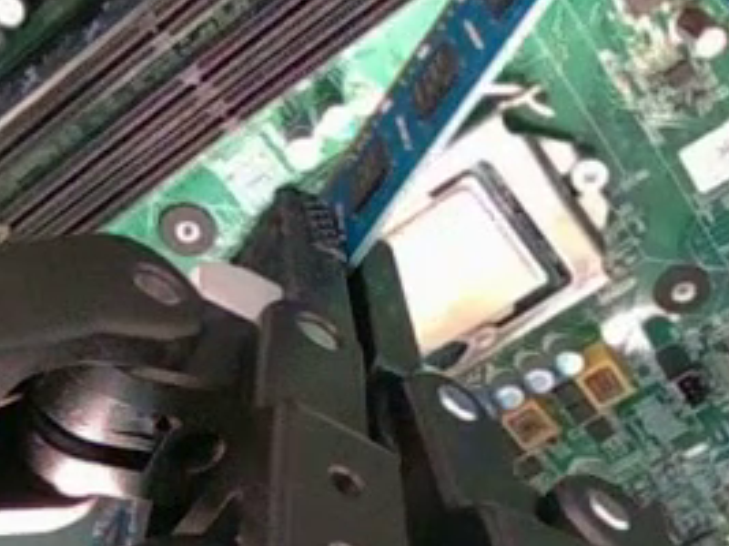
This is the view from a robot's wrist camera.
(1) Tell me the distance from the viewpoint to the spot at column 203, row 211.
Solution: roughly 22.2 cm
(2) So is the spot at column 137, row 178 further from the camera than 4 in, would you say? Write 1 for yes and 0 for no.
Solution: 1
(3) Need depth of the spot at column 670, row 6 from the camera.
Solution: roughly 21.1 cm
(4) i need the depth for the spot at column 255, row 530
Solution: roughly 8.7 cm
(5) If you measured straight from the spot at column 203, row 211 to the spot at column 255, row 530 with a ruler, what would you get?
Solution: roughly 14.2 cm
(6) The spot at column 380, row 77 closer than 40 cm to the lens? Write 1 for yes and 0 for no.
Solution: 1
